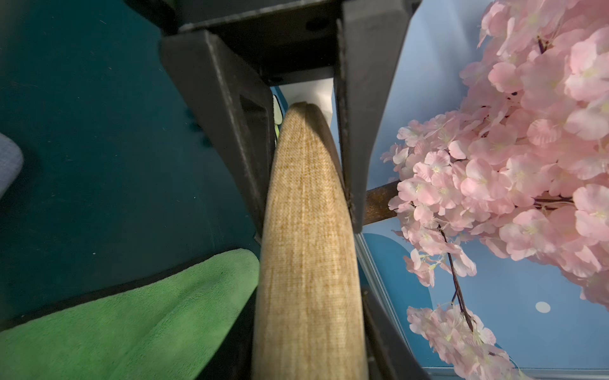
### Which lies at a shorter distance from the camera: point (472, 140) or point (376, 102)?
Between point (472, 140) and point (376, 102), the lens is nearest to point (376, 102).

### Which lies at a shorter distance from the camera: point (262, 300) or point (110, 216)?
Between point (262, 300) and point (110, 216), the lens is nearest to point (262, 300).

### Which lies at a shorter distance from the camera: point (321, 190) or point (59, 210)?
Between point (321, 190) and point (59, 210), the lens is nearest to point (321, 190).

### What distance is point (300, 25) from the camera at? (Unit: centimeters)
Point (300, 25) lies at roughly 7.2 centimeters from the camera.

